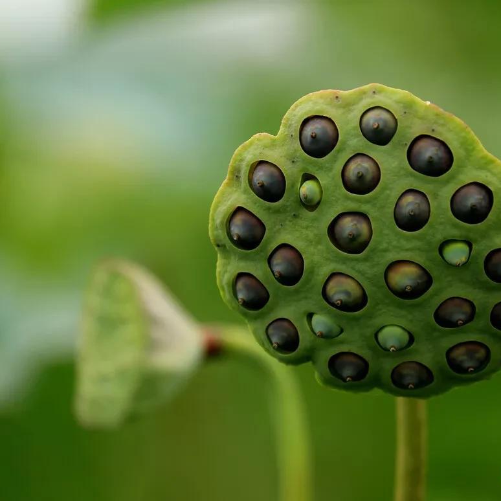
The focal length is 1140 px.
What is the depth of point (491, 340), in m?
0.348
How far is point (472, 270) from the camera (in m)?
0.336
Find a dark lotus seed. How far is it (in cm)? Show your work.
Location: (408, 279)
Edges: (385, 273), (431, 286)
Apparent span = √((431 − 385)² + (286 − 273)²) = 48 px
Actual span ≈ 1.4 cm
Distance = focal length × actual span / apparent span = 1140 × 1.4 / 48 = 33.2 cm
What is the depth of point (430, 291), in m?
0.339
